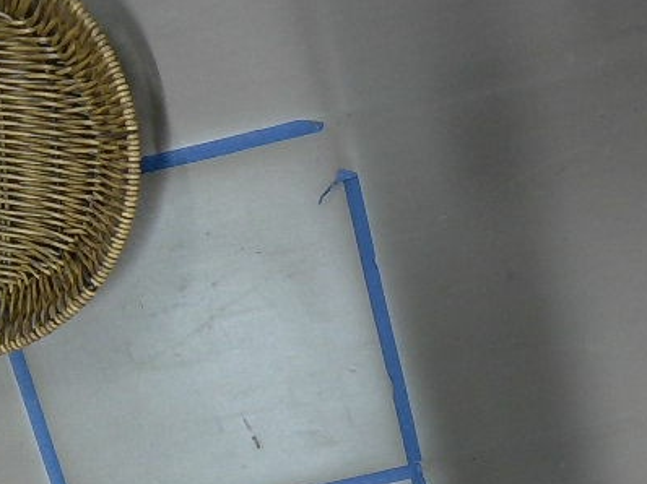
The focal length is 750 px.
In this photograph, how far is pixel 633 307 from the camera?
470 millimetres

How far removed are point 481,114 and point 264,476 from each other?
0.896ft

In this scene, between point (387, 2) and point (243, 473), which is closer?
point (387, 2)

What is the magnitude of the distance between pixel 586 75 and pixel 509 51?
0.162 feet

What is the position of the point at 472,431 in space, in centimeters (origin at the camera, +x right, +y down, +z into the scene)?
(9.8, 12.5, 48.4)

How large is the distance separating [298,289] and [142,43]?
0.175 metres

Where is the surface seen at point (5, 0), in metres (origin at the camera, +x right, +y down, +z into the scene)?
(-0.182, -0.138, 0.456)

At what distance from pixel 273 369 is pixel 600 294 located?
0.216 meters

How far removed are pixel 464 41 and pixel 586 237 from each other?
143mm

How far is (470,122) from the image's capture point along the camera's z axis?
0.462 metres

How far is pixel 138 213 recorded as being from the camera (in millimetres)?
478

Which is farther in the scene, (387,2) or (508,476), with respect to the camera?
(508,476)

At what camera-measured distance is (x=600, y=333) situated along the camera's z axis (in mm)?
473

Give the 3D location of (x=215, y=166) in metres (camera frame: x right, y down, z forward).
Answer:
(-0.066, -0.046, 0.472)

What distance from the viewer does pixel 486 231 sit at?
18.46 inches

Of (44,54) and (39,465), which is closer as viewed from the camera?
(44,54)

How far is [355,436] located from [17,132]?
28.1cm

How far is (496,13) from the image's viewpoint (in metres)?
0.455

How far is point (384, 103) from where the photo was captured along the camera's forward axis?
0.463 metres

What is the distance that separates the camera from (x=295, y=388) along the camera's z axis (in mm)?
486

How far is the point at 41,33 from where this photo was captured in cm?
46.0
